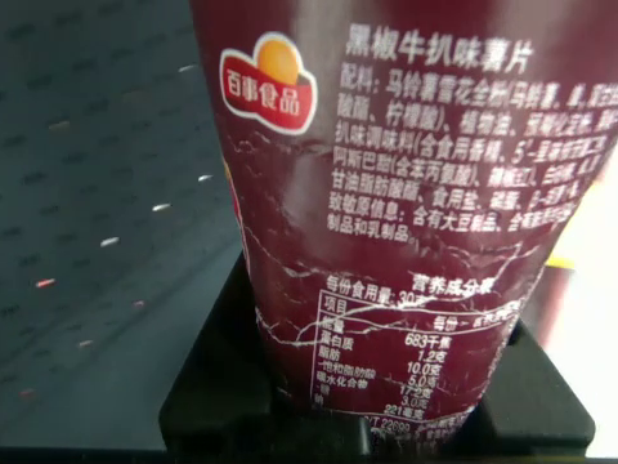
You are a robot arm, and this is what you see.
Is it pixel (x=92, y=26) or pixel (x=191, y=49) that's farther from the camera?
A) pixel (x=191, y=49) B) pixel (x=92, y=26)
A
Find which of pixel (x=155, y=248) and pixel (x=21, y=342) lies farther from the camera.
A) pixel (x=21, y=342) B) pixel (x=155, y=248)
B
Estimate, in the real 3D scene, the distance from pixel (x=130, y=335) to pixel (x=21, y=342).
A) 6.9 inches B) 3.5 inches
B
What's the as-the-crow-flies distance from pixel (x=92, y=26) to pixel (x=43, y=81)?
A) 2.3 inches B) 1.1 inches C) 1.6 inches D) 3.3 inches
C
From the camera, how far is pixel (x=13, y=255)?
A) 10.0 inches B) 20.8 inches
A
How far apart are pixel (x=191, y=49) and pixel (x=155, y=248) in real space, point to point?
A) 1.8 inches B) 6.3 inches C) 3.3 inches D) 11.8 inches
B
